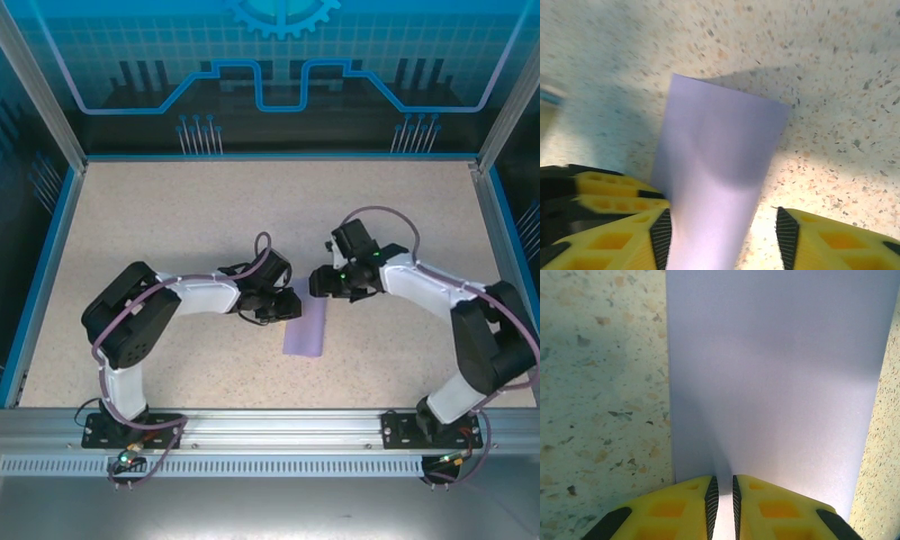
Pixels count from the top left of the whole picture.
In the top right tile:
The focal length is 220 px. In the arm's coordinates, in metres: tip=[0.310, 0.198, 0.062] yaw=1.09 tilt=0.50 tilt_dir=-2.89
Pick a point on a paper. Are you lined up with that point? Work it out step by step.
Paper: pixel (720, 146)
Going straight down, the gripper lands at: (753, 181)
Gap right in the picture ≈ -0.023 m
Gap up in the picture ≈ 0.022 m
Picture right, in the arm's axes = (cos(yaw), sin(yaw)) = (cos(1.09), sin(1.09)) = (0.462, 0.887)
Picture up, in the arm's axes = (-sin(yaw), cos(yaw)) = (-0.887, 0.462)
Move = gap right × picture right + gap up × picture up = -0.023 × (0.462, 0.887) + 0.022 × (-0.887, 0.462) = (-0.030, -0.010) m
New position = tip + move = (0.310, 0.198) + (-0.030, -0.010) = (0.280, 0.188) m
Length of the move = √((-0.030)² + (-0.010)²) = 0.032 m
Lined up (within 0.02 m)? 0.032 ≥ 0.02, so no
